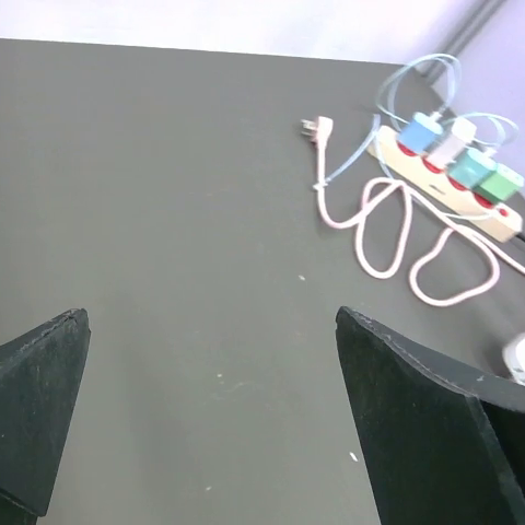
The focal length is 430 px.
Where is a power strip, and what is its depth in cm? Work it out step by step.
Position in the image: (504, 223)
Edges: (375, 139), (516, 233)
Span in pixels = √((516 − 375)² + (233 − 139)²) = 169 px
Real span ≈ 24.5 cm
Distance from the camera = focal length × real span / span in pixels = 430 × 24.5 / 169 = 62.3 cm
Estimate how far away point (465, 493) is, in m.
0.073
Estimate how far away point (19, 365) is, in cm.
9.8
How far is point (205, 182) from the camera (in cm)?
50.6
